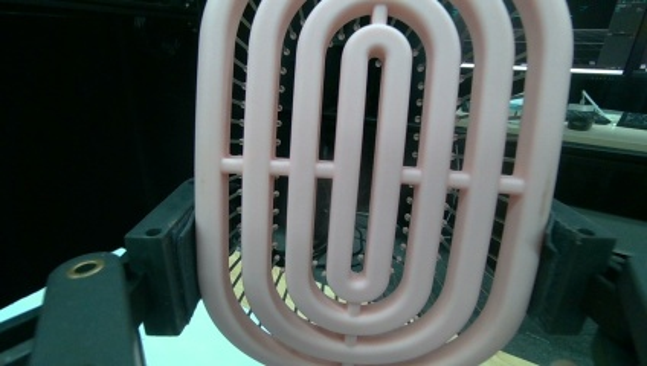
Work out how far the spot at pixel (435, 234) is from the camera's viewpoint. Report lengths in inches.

2.7 inches

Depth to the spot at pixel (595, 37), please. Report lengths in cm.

114.1 centimeters

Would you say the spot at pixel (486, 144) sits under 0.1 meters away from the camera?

yes

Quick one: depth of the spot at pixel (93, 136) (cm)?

104.4 centimeters

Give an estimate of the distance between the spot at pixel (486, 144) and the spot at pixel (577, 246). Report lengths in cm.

2.7 centimeters

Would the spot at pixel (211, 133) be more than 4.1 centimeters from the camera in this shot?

yes

